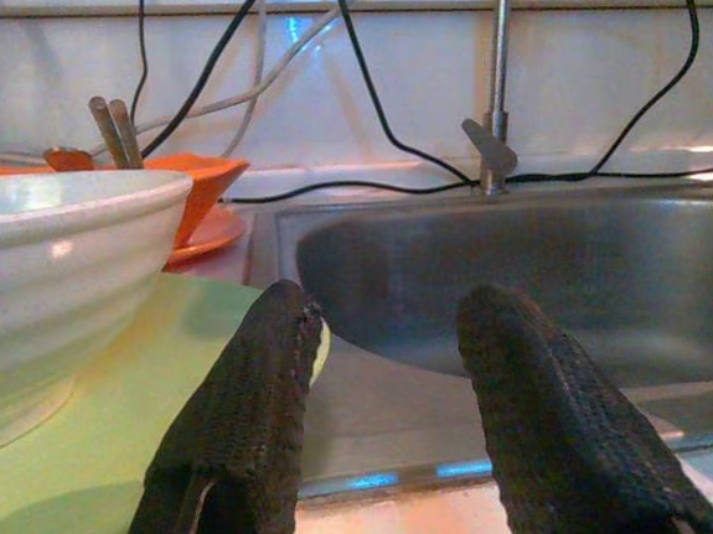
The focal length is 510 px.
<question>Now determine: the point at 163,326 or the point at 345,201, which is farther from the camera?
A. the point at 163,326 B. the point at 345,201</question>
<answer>B</answer>
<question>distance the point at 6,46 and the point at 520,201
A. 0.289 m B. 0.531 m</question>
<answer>B</answer>
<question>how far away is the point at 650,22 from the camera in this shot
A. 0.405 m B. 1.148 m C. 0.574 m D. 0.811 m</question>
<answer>C</answer>
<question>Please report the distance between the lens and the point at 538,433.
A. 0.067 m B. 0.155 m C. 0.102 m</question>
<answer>A</answer>
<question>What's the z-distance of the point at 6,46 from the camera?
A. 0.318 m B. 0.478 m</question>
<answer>B</answer>
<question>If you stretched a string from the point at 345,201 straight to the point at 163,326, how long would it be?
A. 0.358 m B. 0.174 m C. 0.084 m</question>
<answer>A</answer>
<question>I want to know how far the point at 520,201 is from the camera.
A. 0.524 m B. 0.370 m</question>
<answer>A</answer>
